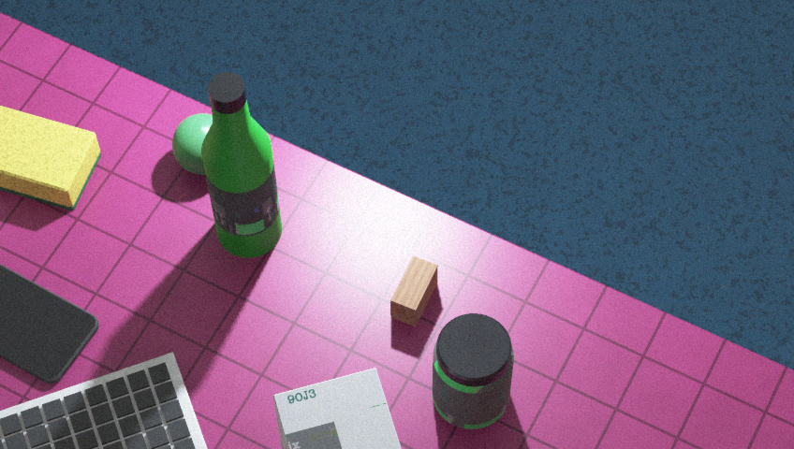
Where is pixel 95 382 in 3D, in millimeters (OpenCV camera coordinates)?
(-262, 137, 1518)

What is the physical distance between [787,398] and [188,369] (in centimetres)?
52.4

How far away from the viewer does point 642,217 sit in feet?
8.304

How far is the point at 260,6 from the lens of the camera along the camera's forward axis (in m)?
2.728

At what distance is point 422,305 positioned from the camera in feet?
5.091

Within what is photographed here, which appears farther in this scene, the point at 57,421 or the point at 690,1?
the point at 690,1

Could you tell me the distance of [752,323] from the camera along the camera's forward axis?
2.444 meters

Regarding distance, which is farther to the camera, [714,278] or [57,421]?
[714,278]

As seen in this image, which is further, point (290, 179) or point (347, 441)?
point (290, 179)

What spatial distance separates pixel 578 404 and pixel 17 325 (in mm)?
500

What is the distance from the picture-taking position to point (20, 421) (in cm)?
150.0

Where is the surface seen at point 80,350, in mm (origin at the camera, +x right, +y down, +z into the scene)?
(-280, 111, 1541)

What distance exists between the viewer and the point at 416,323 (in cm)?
155.3

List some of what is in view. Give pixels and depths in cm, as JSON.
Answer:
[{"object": "jar", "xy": [472, 370], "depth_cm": 142.5}]

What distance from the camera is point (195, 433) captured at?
149.3 cm

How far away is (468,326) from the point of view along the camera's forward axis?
4.742 ft

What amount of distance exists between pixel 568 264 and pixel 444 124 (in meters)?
0.296

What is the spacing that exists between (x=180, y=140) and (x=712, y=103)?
123.4cm
